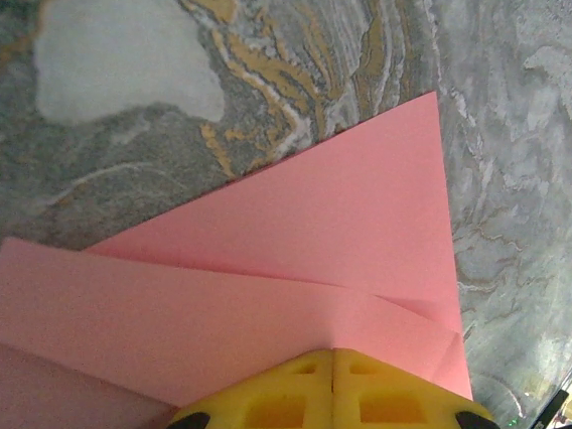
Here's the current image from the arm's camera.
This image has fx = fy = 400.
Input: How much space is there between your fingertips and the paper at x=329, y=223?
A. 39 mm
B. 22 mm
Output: A
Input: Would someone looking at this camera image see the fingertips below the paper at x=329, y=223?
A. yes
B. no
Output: A
